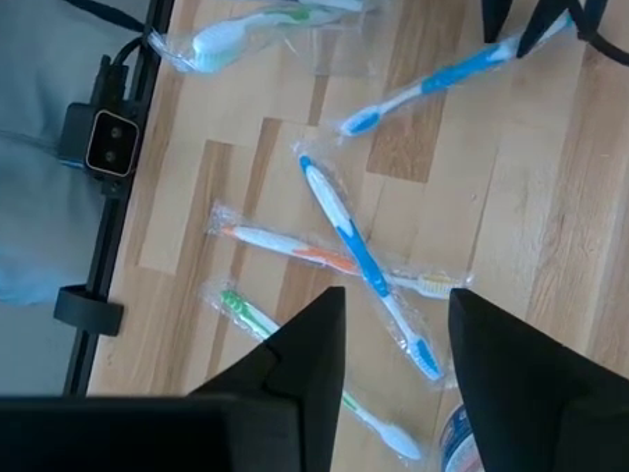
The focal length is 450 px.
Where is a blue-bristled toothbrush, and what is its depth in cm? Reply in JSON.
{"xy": [418, 350], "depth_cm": 30.6}
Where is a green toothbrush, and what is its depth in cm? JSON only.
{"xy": [251, 318], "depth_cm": 34.3}
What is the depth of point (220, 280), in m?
0.351
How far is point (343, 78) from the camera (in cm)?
34.3
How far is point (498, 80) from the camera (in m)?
0.325
